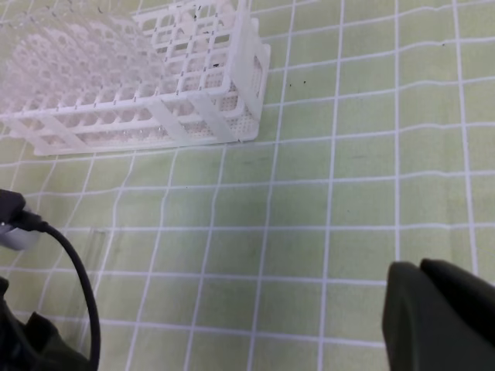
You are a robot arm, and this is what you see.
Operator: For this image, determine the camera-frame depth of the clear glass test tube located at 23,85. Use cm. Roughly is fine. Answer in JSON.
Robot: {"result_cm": 44}
